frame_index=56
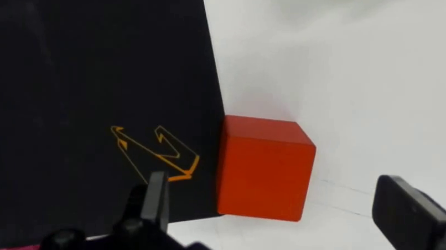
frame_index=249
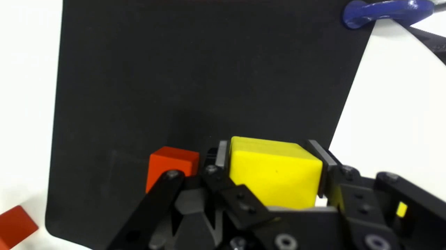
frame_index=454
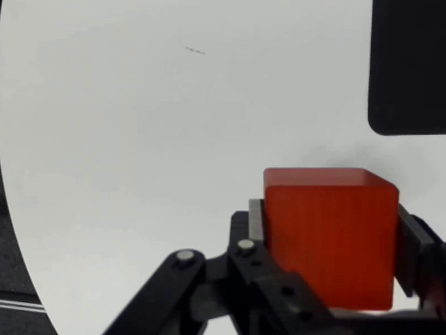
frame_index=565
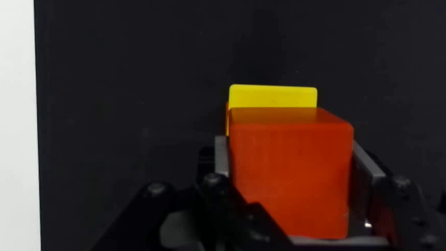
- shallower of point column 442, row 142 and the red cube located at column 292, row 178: The red cube located at column 292, row 178.
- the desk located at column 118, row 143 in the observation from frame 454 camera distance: 46 centimetres.
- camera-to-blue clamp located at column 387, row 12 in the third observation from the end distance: 25 centimetres.
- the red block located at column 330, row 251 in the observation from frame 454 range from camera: 15 centimetres.
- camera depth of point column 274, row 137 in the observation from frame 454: 41 centimetres.
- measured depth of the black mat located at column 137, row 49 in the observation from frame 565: 32 centimetres.
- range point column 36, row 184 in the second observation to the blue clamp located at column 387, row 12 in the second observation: 50 centimetres.
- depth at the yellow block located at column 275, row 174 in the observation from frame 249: 14 centimetres.
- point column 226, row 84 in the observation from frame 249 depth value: 32 centimetres.
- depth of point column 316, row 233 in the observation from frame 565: 16 centimetres.
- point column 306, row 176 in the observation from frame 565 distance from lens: 16 centimetres.
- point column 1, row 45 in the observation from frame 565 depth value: 32 centimetres.
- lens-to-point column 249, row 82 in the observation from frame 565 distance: 32 centimetres.
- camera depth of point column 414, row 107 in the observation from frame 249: 30 centimetres.
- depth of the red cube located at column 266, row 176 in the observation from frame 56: 23 centimetres.
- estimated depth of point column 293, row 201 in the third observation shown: 15 centimetres.
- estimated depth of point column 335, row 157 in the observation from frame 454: 40 centimetres.
